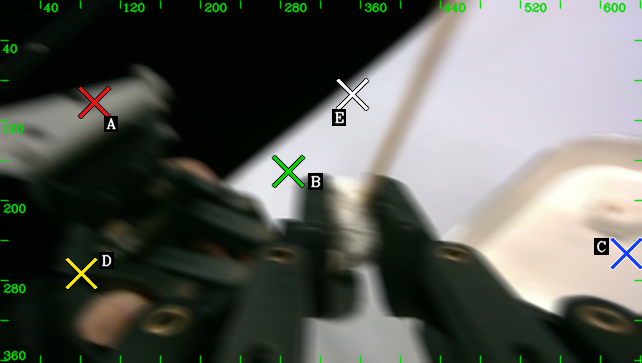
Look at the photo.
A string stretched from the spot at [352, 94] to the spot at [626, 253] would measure 14 inches.
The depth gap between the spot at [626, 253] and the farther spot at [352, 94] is 12 inches.
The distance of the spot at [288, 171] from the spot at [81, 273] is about 11 inches.
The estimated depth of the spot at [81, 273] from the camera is 6 inches.
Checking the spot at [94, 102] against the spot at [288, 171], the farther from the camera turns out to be the spot at [288, 171].
